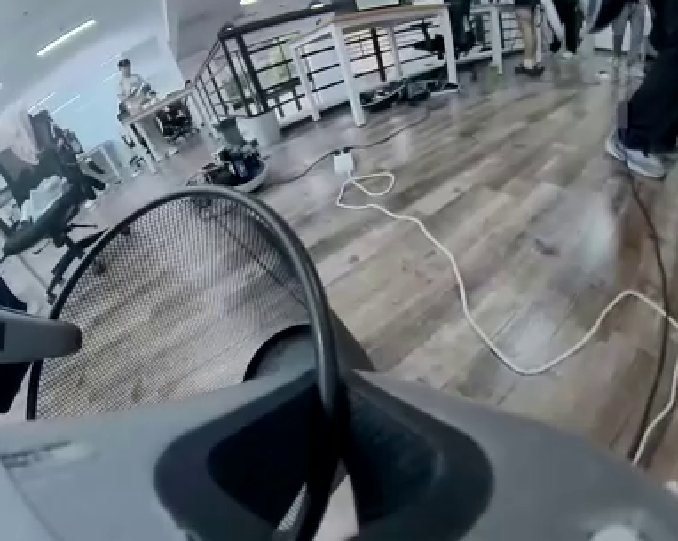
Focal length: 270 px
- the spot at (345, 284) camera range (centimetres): 74.4
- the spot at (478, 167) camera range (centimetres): 99.0
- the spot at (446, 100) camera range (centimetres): 180.3
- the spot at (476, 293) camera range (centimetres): 60.6
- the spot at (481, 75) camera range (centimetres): 228.0
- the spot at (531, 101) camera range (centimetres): 140.8
